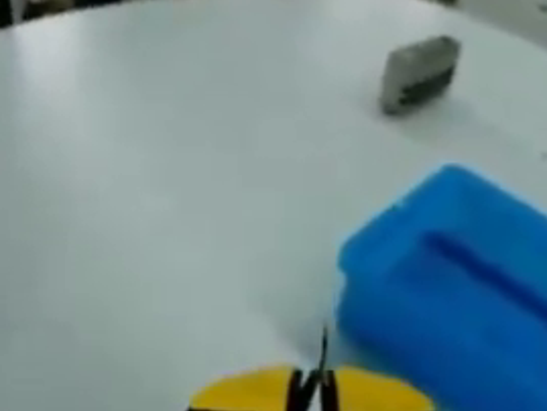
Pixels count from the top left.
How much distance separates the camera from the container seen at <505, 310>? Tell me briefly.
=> Along the camera's viewing axis, the container seen at <505, 310> is 23.3 cm out.
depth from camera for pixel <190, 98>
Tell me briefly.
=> Along the camera's viewing axis, pixel <190, 98> is 40.9 cm out.
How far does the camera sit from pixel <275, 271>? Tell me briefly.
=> In camera coordinates, pixel <275, 271> has a depth of 25.2 cm.
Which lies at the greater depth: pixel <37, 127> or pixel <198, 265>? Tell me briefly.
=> Of the pair pixel <37, 127> and pixel <198, 265>, the one farther out is pixel <37, 127>.
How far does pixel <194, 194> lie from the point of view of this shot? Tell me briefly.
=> The distance from the camera to pixel <194, 194> is 29.9 cm.
